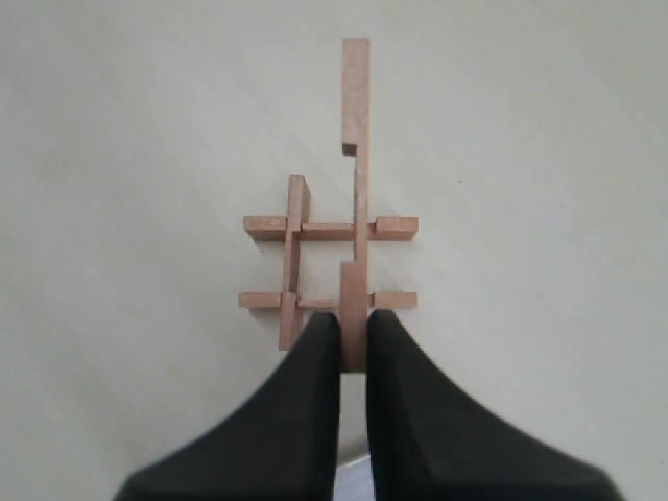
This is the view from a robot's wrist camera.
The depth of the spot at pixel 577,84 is 262 mm.
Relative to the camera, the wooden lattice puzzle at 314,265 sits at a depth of 244 mm.
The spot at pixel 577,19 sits 269 mm from the camera.
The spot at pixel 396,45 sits 266 mm from the camera.
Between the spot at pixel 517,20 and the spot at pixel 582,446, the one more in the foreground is the spot at pixel 582,446.
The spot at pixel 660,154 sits 255 mm from the camera.
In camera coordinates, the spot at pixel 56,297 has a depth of 240 mm.
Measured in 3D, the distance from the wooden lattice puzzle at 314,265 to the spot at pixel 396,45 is 122 mm.
